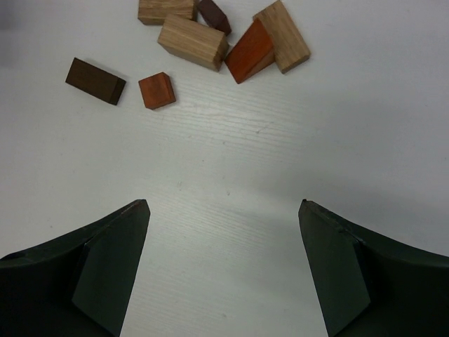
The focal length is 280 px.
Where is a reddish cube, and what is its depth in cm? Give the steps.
Pixel: (156, 90)
Endpoints: (141, 96), (172, 86)
Size in pixels = √((172 - 141)² + (96 - 86)²) = 33 px
Physical size ≈ 3.3 cm
Depth = focal length · physical size / size in pixels = 280 · 3.3 / 33 = 28.0 cm
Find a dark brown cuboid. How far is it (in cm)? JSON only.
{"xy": [95, 81], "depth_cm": 29.0}
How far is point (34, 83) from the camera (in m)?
0.319
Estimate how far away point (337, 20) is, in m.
0.257
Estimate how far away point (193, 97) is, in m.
0.285
